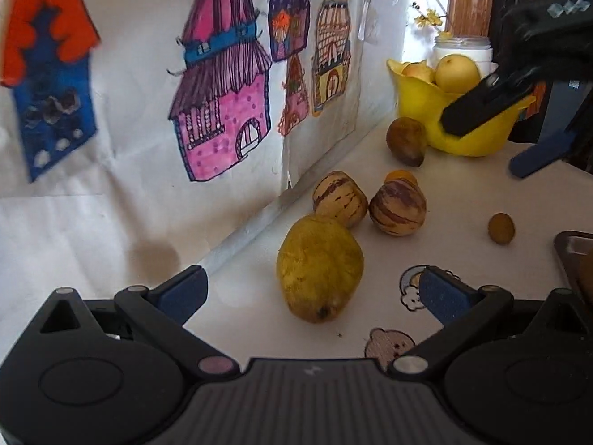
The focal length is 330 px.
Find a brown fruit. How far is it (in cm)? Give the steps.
Location: (406, 141)
Opposite edges: (386, 136), (427, 146)
Size in pixels = √((427 − 386)² + (146 − 136)²) = 42 px
Actual size ≈ 5.1 cm
Depth = focal length × actual size ÷ size in pixels = 330 × 5.1 ÷ 42 = 40.1 cm
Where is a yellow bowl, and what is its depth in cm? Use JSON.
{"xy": [475, 143], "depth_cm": 39.2}
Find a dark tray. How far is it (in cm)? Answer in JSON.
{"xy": [567, 242], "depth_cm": 26.1}
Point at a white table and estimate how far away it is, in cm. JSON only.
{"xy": [556, 191], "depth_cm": 36.7}
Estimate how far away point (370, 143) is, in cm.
42.5
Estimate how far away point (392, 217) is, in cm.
25.4
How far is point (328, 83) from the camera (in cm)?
28.6
